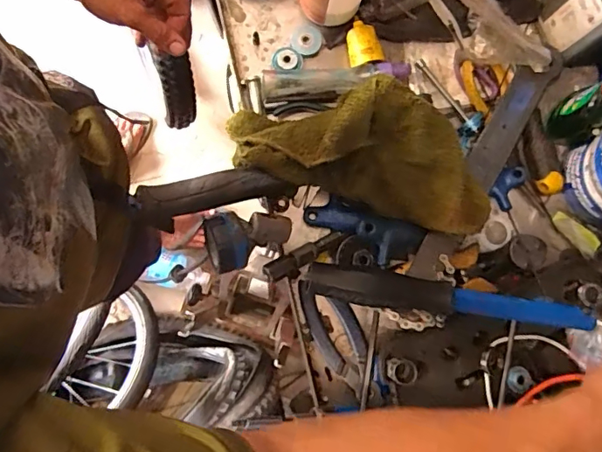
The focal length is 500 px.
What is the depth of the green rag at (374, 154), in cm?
53.6
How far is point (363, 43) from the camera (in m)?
0.573
